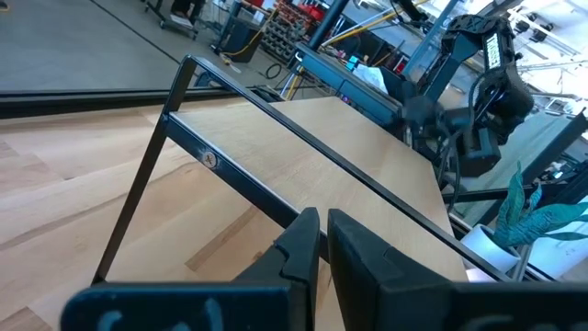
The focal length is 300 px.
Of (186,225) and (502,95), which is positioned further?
(502,95)

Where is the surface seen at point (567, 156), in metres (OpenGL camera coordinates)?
(0.616, 0.027, -0.669)

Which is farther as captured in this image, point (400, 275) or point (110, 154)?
point (110, 154)

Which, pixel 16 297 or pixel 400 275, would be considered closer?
pixel 400 275

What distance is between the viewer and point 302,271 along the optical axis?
0.061 metres

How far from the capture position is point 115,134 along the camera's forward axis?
1.354 ft

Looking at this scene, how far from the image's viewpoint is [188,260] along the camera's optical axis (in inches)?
12.06

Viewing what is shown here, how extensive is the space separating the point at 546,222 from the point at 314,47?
3.093 feet

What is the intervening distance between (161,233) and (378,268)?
11.97 inches

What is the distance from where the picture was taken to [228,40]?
3.530 metres

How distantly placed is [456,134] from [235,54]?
346.8cm

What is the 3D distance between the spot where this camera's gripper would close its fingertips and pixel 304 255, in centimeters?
4.2

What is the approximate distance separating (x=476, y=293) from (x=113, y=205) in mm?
356

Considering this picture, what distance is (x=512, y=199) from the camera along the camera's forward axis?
617 mm

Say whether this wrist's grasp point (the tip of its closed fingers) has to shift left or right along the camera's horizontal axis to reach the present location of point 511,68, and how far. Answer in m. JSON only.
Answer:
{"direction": "right", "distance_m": 0.342}

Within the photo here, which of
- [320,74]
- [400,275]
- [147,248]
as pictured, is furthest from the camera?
[320,74]

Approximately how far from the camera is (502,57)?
0.508 meters

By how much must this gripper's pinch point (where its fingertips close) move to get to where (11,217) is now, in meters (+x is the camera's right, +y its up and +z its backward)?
(-0.253, -0.022, -0.141)

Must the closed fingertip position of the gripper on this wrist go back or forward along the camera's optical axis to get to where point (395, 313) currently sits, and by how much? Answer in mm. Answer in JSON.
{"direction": "back", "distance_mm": 58}

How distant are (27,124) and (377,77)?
1.205m

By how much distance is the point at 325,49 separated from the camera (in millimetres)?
1273

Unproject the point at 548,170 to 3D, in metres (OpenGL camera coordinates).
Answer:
(0.586, -0.004, -0.685)

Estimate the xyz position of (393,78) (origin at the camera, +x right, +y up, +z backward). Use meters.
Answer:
(0.408, 0.378, -1.244)

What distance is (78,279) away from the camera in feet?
0.783

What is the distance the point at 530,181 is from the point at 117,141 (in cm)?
84.2

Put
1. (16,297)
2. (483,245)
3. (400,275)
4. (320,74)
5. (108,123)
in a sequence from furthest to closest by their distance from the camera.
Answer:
(320,74), (483,245), (108,123), (16,297), (400,275)

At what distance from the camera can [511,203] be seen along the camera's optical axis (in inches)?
24.26
